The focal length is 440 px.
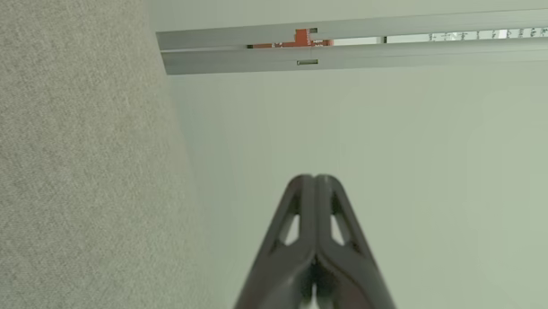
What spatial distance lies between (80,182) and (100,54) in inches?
3.40

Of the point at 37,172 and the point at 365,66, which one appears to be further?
the point at 365,66

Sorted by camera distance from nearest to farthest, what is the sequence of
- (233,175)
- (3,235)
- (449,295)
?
(3,235) < (233,175) < (449,295)

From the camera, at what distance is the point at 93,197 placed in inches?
10.75

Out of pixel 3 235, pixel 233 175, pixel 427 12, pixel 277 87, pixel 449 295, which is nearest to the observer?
pixel 3 235

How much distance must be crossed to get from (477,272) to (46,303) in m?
0.909

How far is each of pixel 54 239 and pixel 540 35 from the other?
72.6cm

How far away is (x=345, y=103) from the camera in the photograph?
75.4cm

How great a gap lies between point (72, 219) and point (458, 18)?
0.626 meters

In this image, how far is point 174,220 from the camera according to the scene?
407 mm

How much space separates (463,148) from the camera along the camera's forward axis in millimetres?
773

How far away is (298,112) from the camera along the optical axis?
30.42 inches

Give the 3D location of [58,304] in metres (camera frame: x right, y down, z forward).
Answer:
(-0.115, 0.080, 0.236)

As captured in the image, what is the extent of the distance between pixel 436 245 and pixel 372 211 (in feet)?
0.542

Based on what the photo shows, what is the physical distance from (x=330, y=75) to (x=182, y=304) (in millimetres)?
458

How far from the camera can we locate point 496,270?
91.4 centimetres

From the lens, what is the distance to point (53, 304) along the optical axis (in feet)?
0.761

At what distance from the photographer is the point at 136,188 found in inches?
13.00

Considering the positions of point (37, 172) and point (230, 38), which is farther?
point (230, 38)

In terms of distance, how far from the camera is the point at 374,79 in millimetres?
727

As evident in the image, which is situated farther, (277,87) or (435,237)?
(435,237)

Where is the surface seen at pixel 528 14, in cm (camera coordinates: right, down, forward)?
(39.3, -21.6, 65.1)

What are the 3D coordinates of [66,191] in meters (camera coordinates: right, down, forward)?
(-0.114, 0.021, 0.247)
